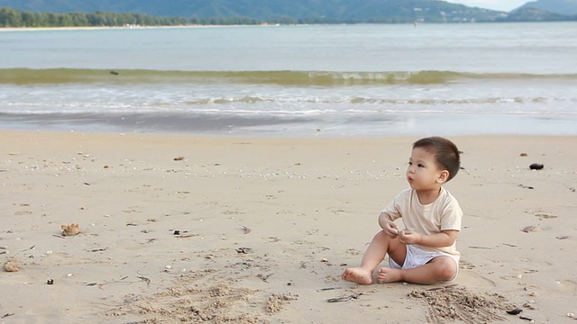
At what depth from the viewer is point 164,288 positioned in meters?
3.33

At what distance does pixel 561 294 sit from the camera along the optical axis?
3232 millimetres

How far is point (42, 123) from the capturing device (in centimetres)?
1084

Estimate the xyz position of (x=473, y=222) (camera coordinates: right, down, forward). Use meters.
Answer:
(1.25, 0.41, 4.60)

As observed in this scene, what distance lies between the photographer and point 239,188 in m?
5.74

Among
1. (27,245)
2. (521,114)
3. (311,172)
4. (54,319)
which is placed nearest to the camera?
(54,319)

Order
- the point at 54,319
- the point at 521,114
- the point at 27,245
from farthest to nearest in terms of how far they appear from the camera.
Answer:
the point at 521,114, the point at 27,245, the point at 54,319

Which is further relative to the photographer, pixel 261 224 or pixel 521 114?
pixel 521 114

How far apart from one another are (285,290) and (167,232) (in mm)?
1303

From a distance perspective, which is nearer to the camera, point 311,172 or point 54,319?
point 54,319

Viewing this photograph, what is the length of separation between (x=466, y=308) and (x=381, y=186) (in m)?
2.78

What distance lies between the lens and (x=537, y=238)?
418 centimetres

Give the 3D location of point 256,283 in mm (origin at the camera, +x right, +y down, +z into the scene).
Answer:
(-159, 606, 3387)

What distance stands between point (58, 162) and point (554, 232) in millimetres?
4896

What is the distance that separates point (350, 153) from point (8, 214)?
3906 millimetres

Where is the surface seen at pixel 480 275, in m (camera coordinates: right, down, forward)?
(0.99, 0.59, 3.54)

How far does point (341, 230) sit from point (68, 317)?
195 centimetres

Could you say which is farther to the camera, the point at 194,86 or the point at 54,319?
the point at 194,86

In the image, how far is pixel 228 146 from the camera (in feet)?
26.9

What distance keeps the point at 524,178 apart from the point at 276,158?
252cm

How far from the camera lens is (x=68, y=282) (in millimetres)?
3428

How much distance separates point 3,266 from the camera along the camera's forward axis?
364 cm

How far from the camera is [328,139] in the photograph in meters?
8.74
